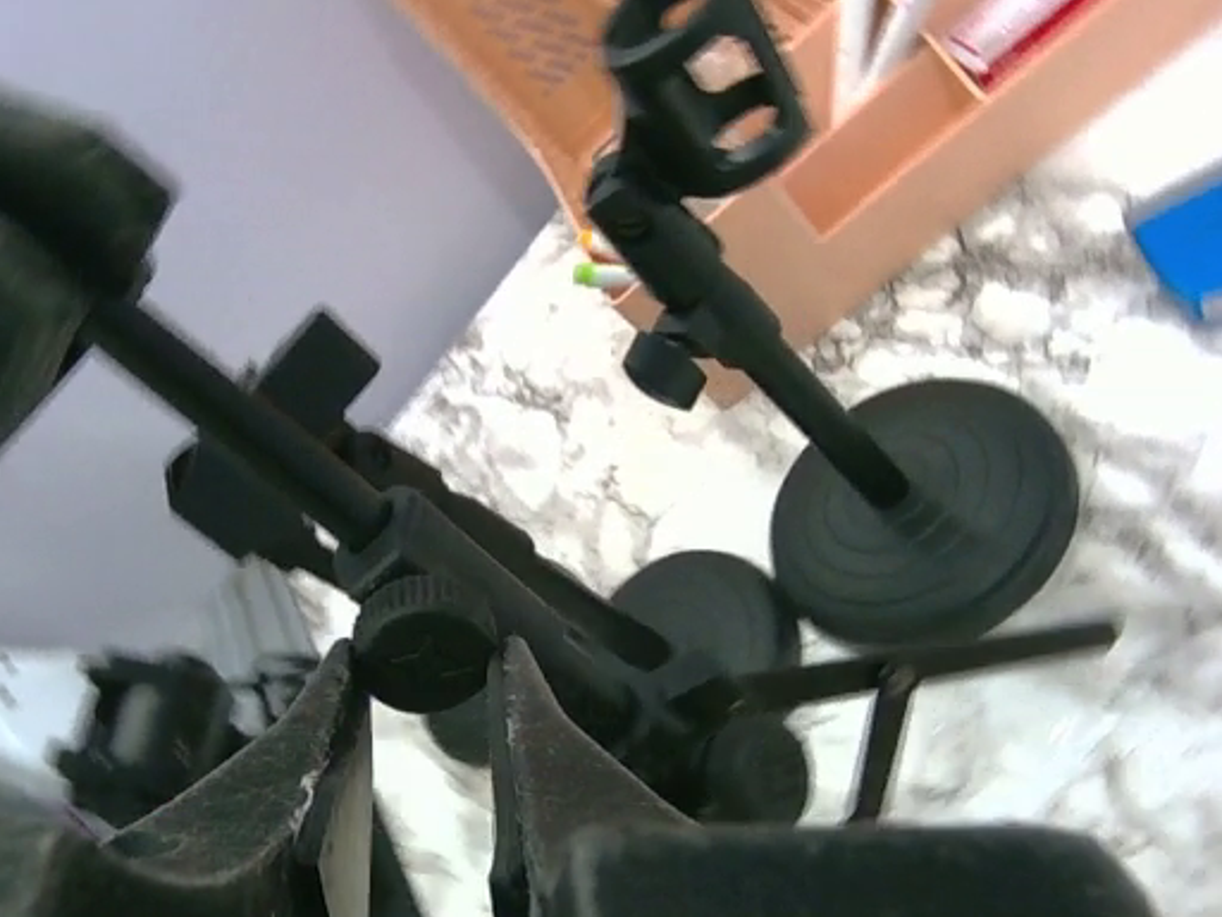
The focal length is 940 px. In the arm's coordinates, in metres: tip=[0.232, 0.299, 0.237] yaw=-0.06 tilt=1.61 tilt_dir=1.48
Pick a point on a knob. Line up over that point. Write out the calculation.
Knob: at (423, 645)
Where the gripper would land: (448, 659)
Offset right in the image ≈ 0.004 m
Offset up in the image ≈ -0.005 m
Image right, in the arm's axes = (cos(yaw), sin(yaw)) = (cos(-0.06), sin(-0.06)) = (0.998, -0.060)
Image up, in the arm's axes = (-sin(yaw), cos(yaw)) = (0.060, 0.998)
Move = offset right × image right + offset up × image up = 0.004 × (0.998, -0.060) + (-0.005) × (0.060, 0.998) = (0.004, -0.005) m
Target = tip + move = (0.232, 0.299) + (0.004, -0.005) = (0.236, 0.294) m
Length of the move = √(0.004² + (-0.005)²) = 0.006 m
Lined up before moving (within 0.02 m)? 0.006 < 0.02, so yes
